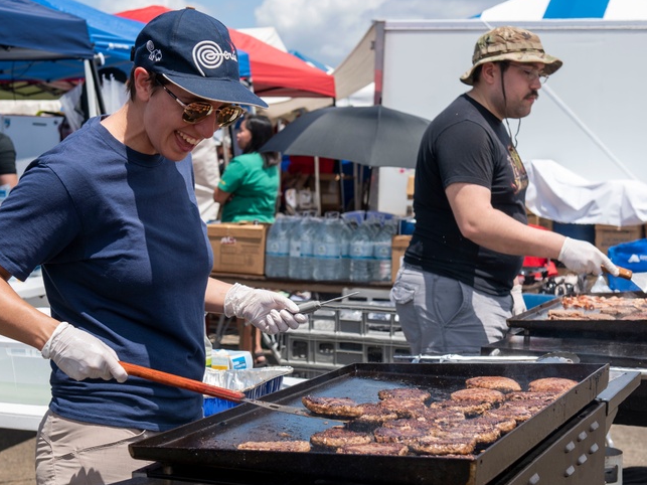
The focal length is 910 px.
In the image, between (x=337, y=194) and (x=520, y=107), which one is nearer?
(x=520, y=107)

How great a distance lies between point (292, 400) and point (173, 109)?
2.69 ft

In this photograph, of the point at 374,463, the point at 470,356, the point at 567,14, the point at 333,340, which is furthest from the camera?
the point at 567,14

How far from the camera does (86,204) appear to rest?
2008 millimetres

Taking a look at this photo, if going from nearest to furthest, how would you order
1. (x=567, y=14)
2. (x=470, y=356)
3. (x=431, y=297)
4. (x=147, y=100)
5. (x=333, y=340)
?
(x=147, y=100), (x=470, y=356), (x=431, y=297), (x=333, y=340), (x=567, y=14)

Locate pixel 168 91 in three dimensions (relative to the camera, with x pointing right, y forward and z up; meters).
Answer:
(-0.34, 2.01, 0.33)

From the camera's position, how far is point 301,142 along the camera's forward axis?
25.6ft

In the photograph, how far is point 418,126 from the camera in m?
7.99

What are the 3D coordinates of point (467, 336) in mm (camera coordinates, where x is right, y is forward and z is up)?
(563, 3547, -368)

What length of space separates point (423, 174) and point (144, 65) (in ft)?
5.69

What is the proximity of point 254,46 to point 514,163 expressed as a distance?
379 inches

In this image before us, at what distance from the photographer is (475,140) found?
11.0 feet

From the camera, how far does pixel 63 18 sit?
639 cm

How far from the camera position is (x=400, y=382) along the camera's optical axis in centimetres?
263

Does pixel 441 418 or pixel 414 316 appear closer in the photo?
pixel 441 418

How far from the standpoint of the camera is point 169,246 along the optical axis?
2.15 meters

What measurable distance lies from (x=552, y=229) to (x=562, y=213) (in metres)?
0.55

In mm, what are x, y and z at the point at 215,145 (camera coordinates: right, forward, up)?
(-1265, 10703, 1140)

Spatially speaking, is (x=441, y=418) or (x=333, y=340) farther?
(x=333, y=340)

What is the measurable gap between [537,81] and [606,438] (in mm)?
1588

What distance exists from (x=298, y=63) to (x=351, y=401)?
36.6 ft

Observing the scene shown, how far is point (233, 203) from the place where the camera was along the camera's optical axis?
7.86 metres

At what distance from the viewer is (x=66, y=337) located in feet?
6.26
